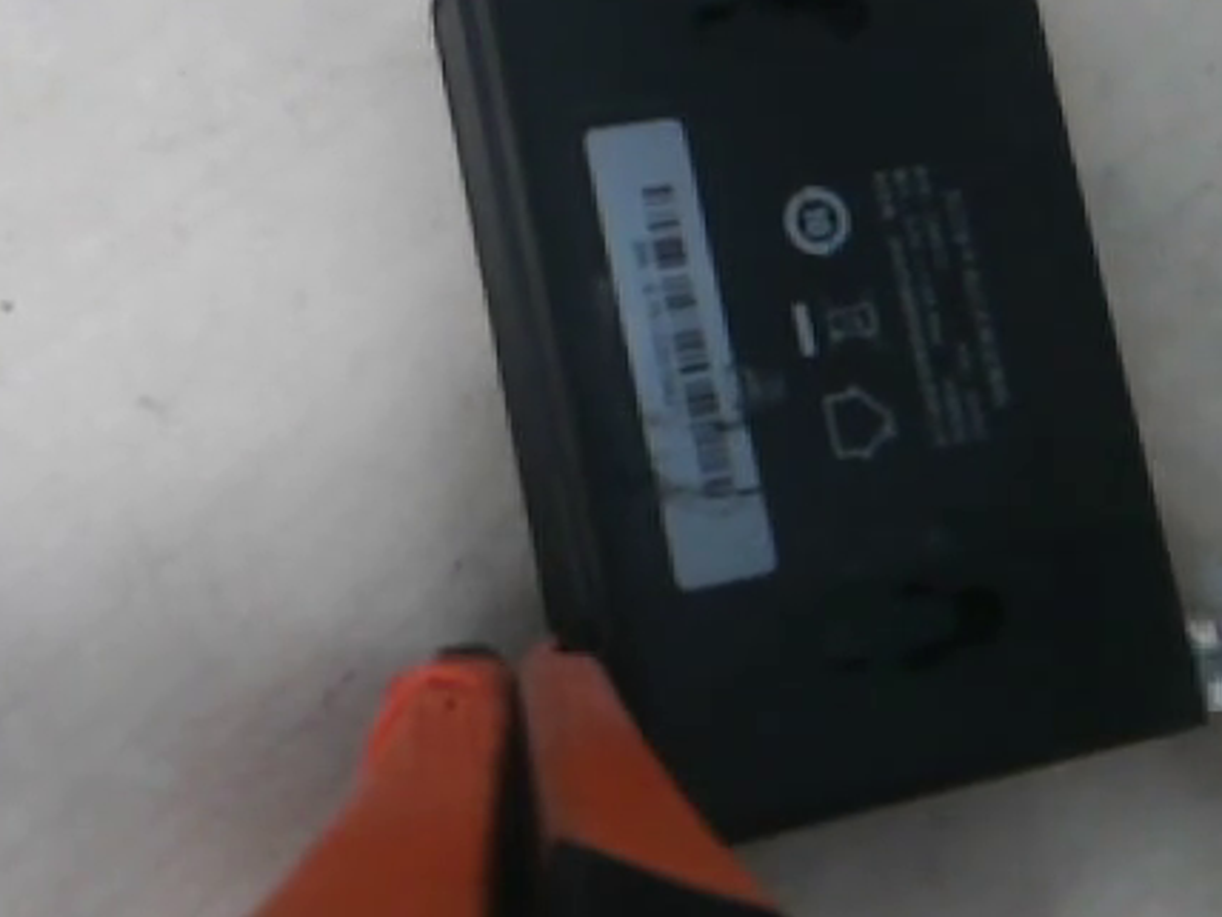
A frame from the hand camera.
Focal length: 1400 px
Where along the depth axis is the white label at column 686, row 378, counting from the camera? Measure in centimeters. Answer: Approximately 11.8 centimeters.
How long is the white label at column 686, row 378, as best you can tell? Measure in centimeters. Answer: Approximately 3.9 centimeters.
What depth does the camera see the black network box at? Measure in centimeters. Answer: Approximately 11.9 centimeters.
